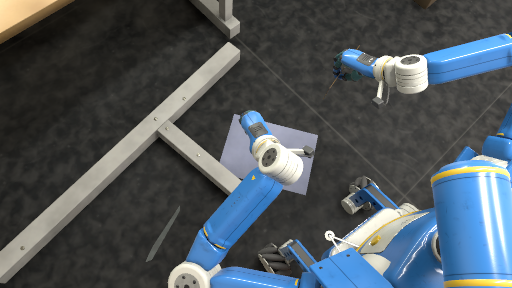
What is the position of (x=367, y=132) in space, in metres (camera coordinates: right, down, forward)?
(0.443, -0.046, 1.624)

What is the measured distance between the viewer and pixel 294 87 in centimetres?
168.0

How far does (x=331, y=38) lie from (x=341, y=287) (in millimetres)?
1281

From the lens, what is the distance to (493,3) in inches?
75.83

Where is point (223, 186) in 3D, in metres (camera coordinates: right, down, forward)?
(-0.113, 0.148, 1.427)

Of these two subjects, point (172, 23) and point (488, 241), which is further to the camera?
point (172, 23)

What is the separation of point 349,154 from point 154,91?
807mm

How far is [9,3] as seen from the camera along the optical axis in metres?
0.84

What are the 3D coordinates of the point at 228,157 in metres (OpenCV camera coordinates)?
(-0.104, 0.051, 1.544)

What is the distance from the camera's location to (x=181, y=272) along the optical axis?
863 millimetres

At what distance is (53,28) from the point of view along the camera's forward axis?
5.610 feet

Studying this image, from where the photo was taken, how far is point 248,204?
0.83 meters

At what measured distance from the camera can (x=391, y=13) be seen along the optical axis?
1862 millimetres

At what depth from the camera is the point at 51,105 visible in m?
1.58

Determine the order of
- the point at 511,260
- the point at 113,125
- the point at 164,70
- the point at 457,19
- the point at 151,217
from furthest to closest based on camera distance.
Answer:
the point at 457,19, the point at 164,70, the point at 113,125, the point at 151,217, the point at 511,260

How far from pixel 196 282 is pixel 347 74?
646mm

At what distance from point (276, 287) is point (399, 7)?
153.0 centimetres

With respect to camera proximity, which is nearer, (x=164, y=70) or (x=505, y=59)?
(x=505, y=59)

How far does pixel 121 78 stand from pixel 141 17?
0.31 m

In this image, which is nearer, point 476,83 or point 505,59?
point 505,59

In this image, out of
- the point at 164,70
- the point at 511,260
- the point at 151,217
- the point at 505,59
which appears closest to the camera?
the point at 511,260

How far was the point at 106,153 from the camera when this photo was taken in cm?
151.9

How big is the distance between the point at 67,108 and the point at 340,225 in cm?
112.2
